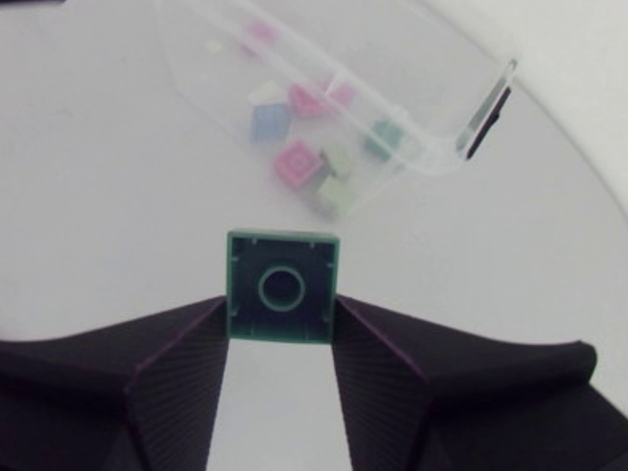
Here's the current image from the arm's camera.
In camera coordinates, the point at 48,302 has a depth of 24 cm.
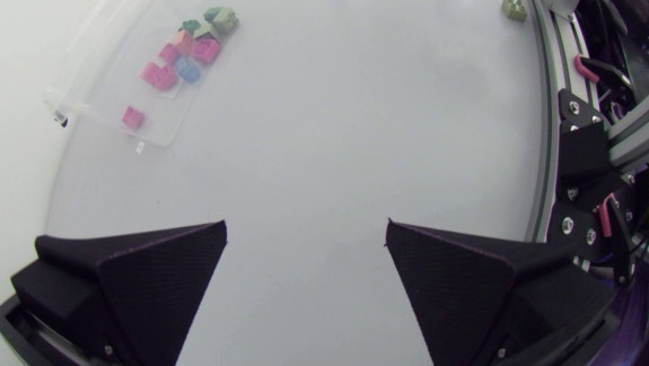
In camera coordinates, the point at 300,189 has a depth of 25 cm.
